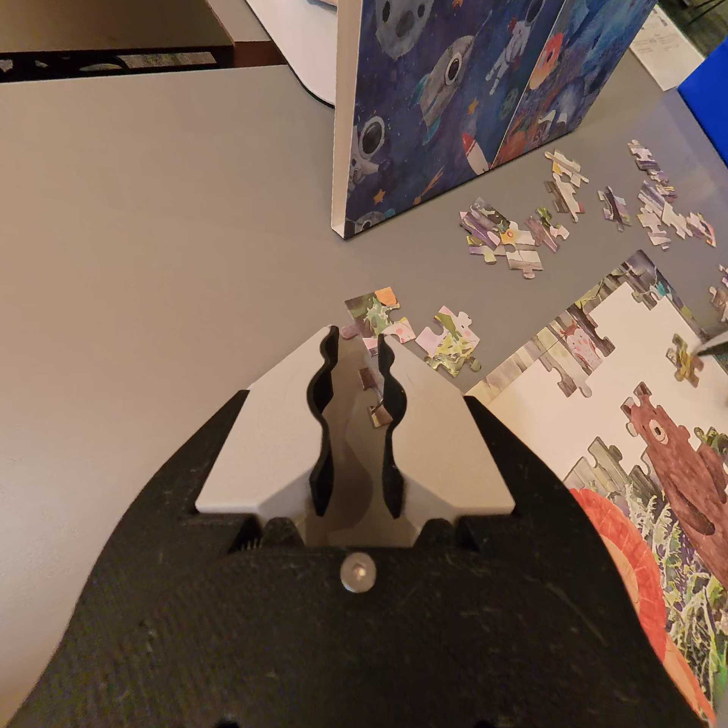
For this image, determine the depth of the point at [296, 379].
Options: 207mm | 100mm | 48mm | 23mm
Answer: 100mm
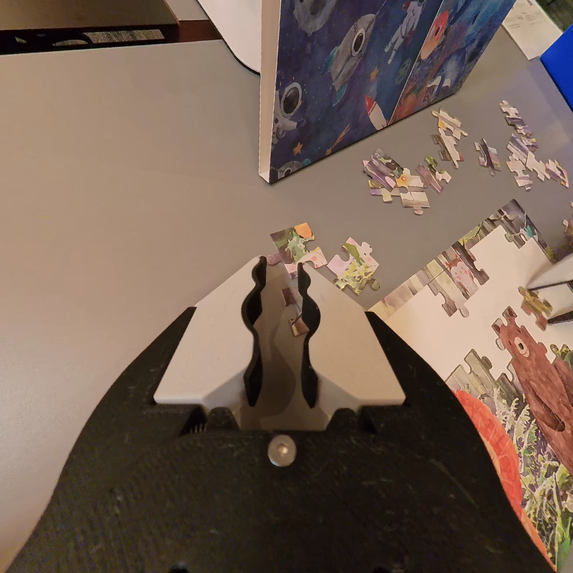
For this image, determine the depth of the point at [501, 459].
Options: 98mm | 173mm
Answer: 173mm
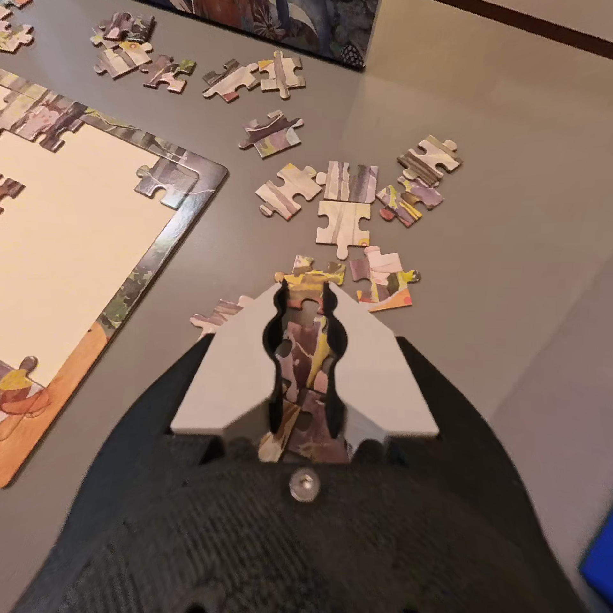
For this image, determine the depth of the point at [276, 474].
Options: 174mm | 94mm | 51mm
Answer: 51mm
